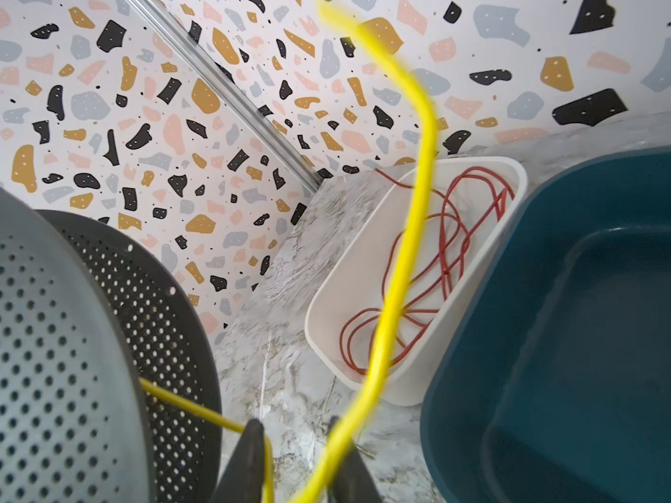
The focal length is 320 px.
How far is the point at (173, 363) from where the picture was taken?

5.3 inches

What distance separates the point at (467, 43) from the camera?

14.8 inches

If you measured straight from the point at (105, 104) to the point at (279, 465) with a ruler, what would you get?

25.5 inches

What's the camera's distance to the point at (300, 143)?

28.1 inches

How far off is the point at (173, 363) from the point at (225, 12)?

22.3 inches

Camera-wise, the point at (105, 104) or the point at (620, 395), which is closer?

The point at (620, 395)

